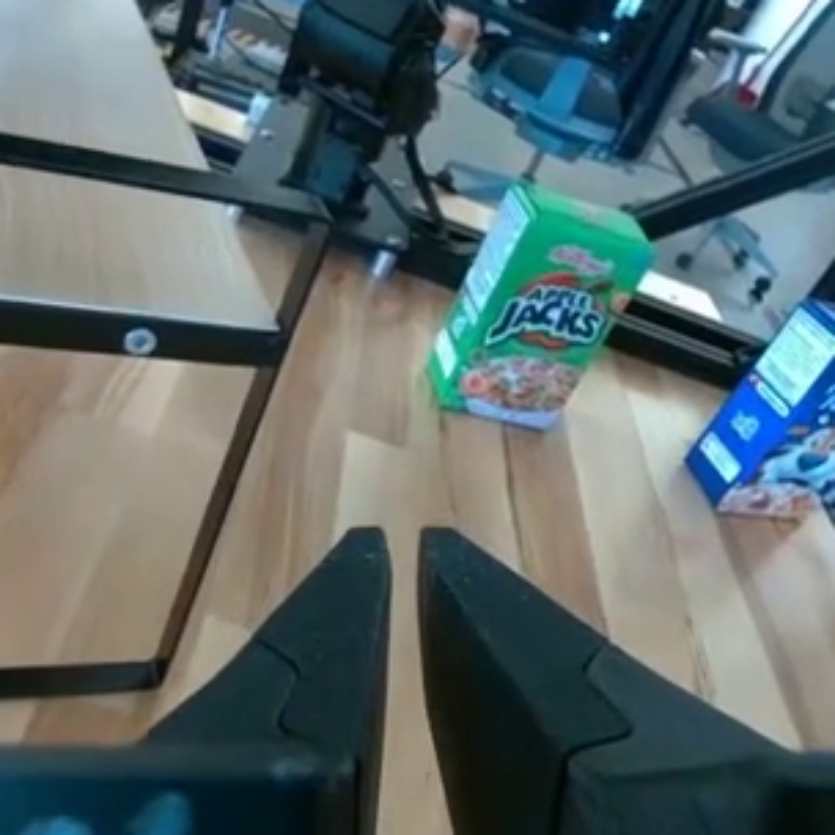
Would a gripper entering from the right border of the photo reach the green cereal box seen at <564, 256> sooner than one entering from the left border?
yes
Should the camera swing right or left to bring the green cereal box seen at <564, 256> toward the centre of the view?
right
